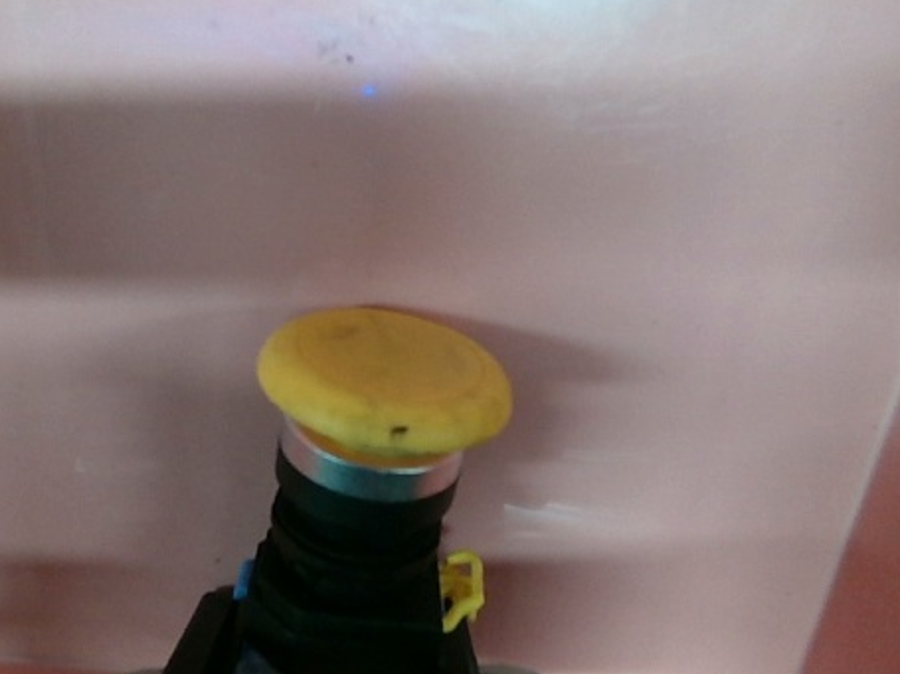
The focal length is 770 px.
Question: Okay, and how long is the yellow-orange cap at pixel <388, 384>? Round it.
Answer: 4cm.

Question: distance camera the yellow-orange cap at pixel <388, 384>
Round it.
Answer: 13cm.

